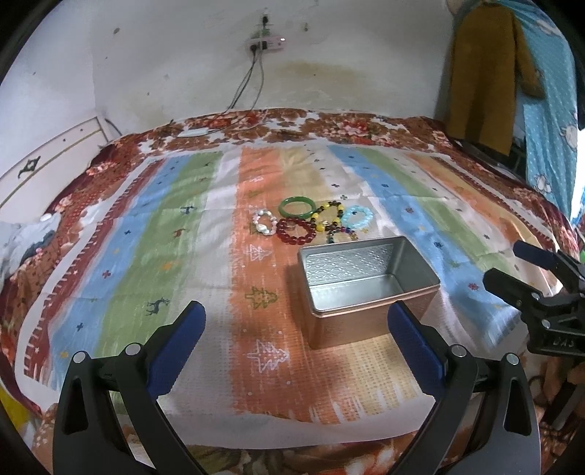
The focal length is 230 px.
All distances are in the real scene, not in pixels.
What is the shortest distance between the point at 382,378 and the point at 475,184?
0.874m

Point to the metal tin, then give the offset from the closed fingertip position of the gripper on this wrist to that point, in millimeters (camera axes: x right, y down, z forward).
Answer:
(369, 281), offset (101, 21, 165)

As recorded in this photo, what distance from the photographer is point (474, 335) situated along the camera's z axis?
0.209 metres

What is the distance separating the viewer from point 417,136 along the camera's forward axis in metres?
0.989

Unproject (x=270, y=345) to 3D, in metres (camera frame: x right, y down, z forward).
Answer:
(-0.028, 0.113, 0.223)

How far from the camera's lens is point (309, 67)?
0.898m

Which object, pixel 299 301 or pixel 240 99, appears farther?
pixel 240 99

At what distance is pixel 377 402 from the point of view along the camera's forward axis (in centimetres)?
16.5

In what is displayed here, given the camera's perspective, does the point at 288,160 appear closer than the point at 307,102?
Yes

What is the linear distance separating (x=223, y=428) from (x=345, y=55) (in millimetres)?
1391

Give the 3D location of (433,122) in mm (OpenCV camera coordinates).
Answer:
(819, -709, 1019)

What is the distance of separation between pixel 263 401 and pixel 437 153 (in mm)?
1202

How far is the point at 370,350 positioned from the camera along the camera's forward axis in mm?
217

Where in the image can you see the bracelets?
(313, 219)

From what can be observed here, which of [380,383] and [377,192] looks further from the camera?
[377,192]

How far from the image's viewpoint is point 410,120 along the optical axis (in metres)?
1.047

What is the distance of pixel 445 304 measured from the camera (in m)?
0.252

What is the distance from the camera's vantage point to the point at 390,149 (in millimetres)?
849

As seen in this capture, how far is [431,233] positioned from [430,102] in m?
1.261
